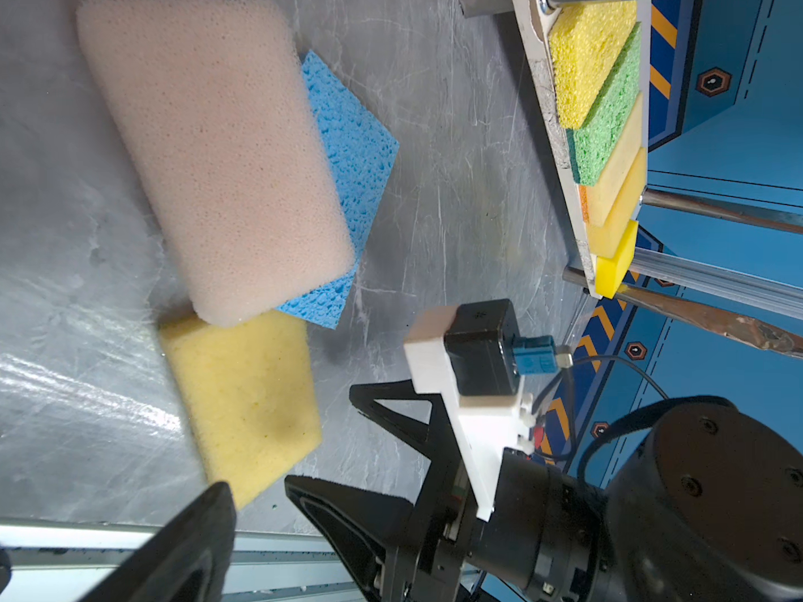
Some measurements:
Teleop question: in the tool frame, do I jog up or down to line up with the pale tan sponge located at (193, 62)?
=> up
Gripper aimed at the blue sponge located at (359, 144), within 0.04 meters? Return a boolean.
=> false
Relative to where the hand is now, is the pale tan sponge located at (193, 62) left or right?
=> left
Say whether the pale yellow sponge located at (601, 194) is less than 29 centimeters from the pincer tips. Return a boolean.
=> false
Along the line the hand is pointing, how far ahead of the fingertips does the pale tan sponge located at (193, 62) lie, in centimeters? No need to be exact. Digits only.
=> 10
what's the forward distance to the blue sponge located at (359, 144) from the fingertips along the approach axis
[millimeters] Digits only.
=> 172
